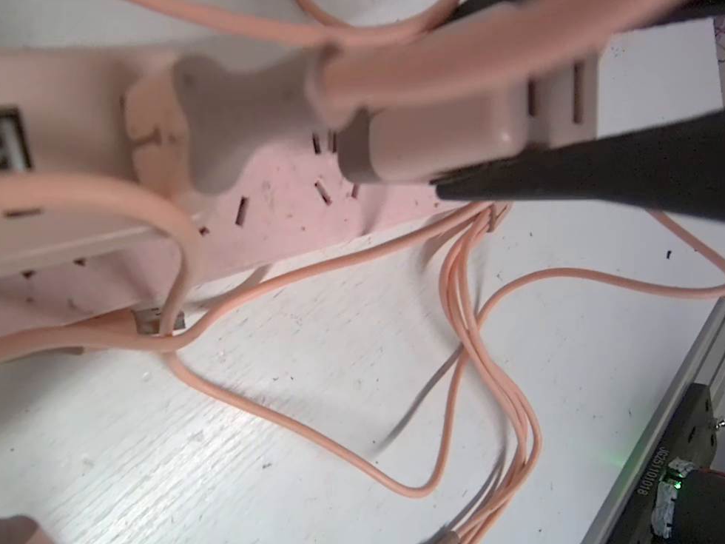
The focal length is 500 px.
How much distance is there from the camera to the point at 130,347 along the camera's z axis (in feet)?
0.40

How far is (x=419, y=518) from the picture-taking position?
8.91 inches

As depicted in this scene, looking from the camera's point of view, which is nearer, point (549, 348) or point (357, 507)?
point (357, 507)

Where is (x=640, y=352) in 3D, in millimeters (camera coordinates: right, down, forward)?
(188, 55, 387)

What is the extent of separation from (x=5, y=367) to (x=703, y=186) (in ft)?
0.48

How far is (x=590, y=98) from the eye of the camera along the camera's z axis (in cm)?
12.0

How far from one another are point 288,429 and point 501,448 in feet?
0.46

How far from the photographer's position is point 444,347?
23.7 cm

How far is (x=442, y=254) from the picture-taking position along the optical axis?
0.766ft

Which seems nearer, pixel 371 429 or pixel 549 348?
pixel 371 429

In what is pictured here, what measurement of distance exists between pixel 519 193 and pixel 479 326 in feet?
0.49

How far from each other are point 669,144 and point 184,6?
0.371 feet

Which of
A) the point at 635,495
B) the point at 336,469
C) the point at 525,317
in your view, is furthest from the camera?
the point at 635,495

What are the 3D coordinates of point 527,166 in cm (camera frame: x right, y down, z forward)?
(3.0, -1.9, 10.5)

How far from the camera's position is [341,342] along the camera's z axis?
0.19m

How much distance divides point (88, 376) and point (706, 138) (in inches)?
5.49

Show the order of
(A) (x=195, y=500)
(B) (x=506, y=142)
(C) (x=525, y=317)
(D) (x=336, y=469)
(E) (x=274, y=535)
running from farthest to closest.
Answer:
(C) (x=525, y=317), (D) (x=336, y=469), (E) (x=274, y=535), (A) (x=195, y=500), (B) (x=506, y=142)

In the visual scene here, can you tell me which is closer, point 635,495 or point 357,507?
point 357,507

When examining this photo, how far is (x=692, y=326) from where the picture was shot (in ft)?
1.50

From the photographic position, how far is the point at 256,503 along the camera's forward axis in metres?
0.17

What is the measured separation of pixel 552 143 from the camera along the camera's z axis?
0.361 feet

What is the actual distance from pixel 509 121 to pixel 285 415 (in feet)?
0.39

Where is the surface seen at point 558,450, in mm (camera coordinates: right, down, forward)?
(110, 99, 311)
